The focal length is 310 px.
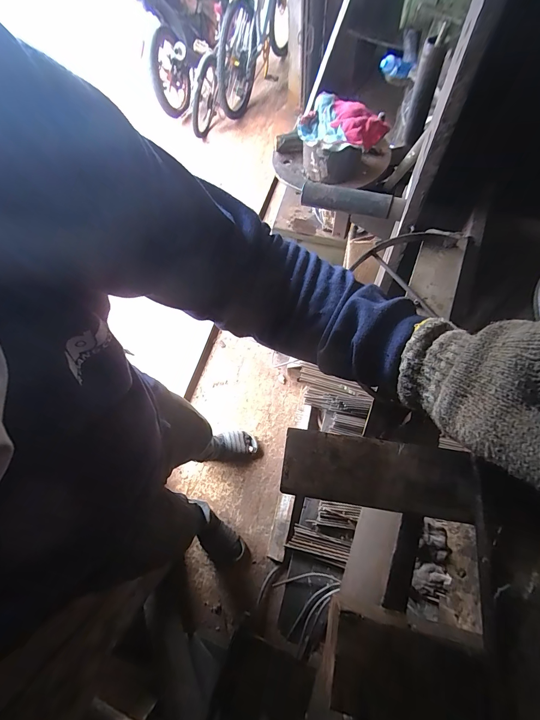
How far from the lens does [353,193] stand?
1.574 ft

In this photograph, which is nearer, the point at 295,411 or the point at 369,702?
the point at 369,702

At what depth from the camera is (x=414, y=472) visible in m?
0.233

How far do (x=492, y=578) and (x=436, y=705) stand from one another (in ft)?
0.254

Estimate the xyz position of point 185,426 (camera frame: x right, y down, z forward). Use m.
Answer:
(-0.176, 0.138, 0.653)

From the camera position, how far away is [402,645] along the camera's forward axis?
193 millimetres

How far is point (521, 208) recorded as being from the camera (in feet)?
1.578

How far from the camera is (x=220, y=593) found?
1.025 metres

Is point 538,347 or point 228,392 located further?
point 228,392

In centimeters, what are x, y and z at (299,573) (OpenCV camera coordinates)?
(6.6, 48.3, 70.9)

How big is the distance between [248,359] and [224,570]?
2.617ft

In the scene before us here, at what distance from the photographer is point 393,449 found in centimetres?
24.2

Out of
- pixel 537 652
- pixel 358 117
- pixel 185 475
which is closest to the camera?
pixel 537 652

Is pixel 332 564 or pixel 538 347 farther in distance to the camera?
pixel 332 564

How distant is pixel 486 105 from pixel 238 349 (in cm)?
117.3

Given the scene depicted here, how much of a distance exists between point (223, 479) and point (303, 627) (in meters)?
0.590

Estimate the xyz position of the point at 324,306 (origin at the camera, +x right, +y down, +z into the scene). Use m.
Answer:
(0.046, -0.045, 0.263)

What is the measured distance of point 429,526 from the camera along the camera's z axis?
71.3cm

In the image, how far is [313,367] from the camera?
2.900 ft

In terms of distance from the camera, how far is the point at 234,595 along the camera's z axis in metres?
1.014

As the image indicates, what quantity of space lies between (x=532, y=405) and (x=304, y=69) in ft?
9.082

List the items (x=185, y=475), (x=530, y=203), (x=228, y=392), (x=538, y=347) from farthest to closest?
(x=228, y=392), (x=185, y=475), (x=530, y=203), (x=538, y=347)

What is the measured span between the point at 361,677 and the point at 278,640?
0.635m
